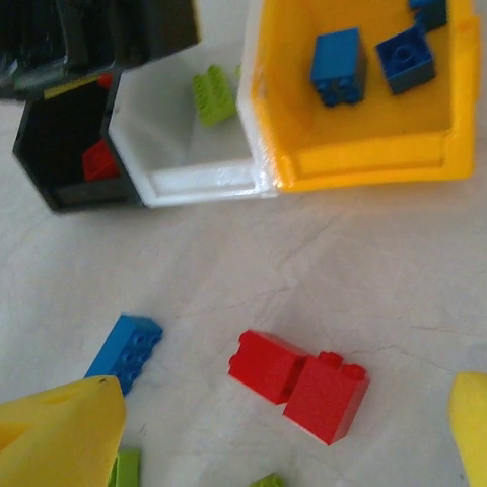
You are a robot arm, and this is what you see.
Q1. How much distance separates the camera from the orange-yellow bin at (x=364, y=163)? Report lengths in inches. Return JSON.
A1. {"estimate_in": 9.5}

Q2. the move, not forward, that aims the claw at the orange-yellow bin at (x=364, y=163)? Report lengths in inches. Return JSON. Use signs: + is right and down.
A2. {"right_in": 2.0, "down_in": -0.4}

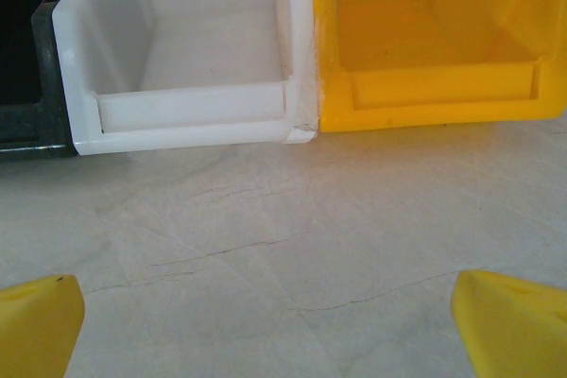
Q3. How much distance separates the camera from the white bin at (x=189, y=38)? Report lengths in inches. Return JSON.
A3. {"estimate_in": 11.6}

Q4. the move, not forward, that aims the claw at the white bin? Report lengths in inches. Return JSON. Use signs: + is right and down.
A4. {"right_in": -2.3, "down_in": -0.9}

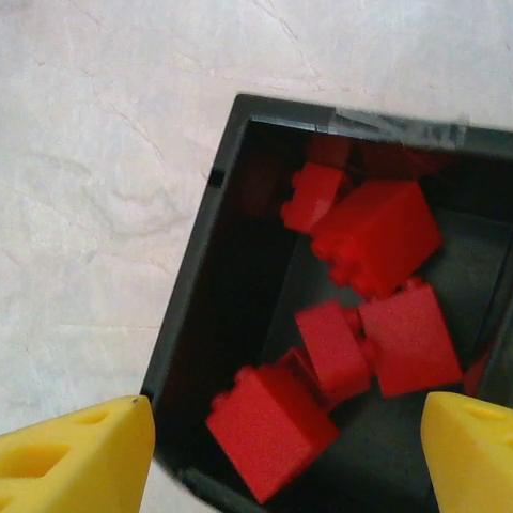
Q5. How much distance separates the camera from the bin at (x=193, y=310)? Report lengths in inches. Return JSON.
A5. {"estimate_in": 6.4}

